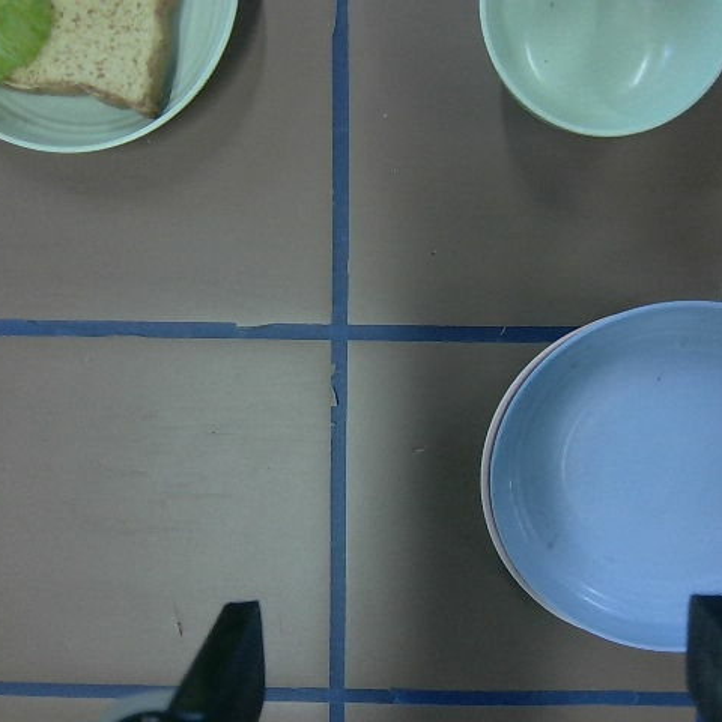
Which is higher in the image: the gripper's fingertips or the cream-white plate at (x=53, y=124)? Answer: the cream-white plate at (x=53, y=124)
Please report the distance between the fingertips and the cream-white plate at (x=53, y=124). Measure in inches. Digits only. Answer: 15.5
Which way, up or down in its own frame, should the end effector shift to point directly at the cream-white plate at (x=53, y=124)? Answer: up
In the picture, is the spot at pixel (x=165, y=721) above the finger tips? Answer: no
